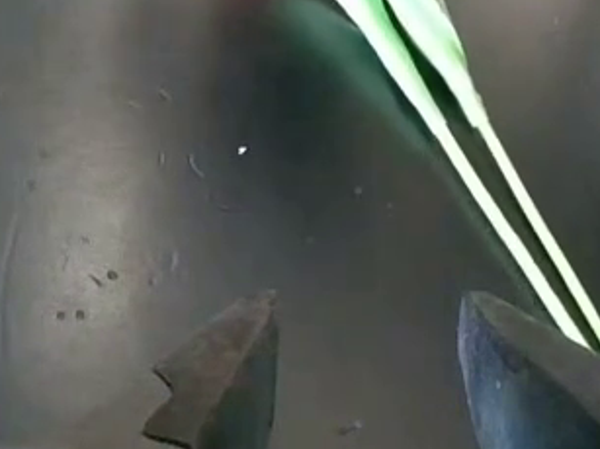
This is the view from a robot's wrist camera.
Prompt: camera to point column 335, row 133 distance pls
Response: 8.6in.

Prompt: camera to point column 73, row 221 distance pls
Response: 7.0in.

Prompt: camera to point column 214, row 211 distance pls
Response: 7.6in.

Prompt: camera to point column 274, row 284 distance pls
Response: 7.5in.

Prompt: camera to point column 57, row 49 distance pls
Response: 7.8in.

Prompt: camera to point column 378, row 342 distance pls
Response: 7.6in.

